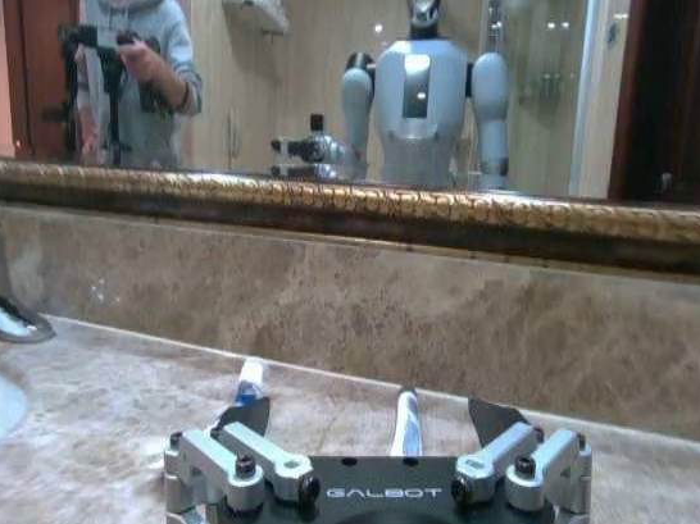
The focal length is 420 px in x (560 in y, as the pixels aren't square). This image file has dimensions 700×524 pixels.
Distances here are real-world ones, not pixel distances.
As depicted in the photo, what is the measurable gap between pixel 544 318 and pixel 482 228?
9.9 centimetres

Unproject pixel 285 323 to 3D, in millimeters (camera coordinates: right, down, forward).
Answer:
(-84, 60, 535)

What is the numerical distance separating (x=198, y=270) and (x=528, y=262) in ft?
1.37

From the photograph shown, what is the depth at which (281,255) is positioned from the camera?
1.729ft

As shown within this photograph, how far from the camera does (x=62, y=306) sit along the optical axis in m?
0.64

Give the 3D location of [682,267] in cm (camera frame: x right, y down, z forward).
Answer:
(33.0, 0.4, 41.1)

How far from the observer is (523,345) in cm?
46.0

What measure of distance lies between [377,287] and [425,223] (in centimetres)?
8.1

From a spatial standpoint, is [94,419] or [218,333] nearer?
[94,419]

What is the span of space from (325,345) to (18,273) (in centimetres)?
51.5

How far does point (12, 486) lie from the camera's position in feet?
1.04

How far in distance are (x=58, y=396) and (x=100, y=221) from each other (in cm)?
22.5

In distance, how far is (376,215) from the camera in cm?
48.2

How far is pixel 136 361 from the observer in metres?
0.53

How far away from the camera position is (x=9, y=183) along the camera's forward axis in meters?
0.64

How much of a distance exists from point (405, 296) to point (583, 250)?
192 mm

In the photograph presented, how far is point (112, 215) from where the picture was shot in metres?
0.60

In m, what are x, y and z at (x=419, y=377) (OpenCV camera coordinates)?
(0.083, 0.104, 0.495)

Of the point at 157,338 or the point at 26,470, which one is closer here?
the point at 26,470

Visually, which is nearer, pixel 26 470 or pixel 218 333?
pixel 26 470

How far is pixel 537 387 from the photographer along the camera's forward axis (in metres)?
0.46
